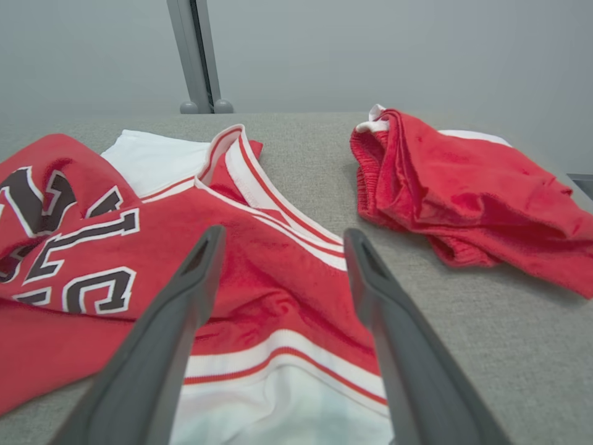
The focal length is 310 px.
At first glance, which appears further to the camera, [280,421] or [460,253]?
[460,253]

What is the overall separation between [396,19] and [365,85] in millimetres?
121

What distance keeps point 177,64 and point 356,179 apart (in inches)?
18.88

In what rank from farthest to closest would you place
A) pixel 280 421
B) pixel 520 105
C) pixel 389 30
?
pixel 520 105
pixel 389 30
pixel 280 421

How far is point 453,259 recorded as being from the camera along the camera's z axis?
7.36 inches

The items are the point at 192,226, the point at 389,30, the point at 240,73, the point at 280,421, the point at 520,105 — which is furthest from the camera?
the point at 520,105

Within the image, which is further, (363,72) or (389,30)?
(363,72)

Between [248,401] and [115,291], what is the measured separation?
0.082 metres

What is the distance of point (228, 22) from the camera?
20.15 inches

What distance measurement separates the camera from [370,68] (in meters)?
0.574

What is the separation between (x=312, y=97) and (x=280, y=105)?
0.220 ft

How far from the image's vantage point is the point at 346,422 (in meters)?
0.135

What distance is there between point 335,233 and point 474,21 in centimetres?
55.1

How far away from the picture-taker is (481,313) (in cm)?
17.9

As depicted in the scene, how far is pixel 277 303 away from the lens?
0.153 m

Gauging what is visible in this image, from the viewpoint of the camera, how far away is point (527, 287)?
0.629ft

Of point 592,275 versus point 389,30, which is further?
point 389,30

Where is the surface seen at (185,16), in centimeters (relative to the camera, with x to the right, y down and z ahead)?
(-19.3, -35.6, 50.3)

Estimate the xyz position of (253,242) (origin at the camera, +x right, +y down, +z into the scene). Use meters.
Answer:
(-0.022, 0.010, 0.153)

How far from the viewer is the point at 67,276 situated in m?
0.144

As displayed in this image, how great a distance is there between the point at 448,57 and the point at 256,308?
0.618m

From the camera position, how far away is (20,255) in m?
0.159

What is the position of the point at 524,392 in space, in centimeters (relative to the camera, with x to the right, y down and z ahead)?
(11.5, 8.6, 15.0)
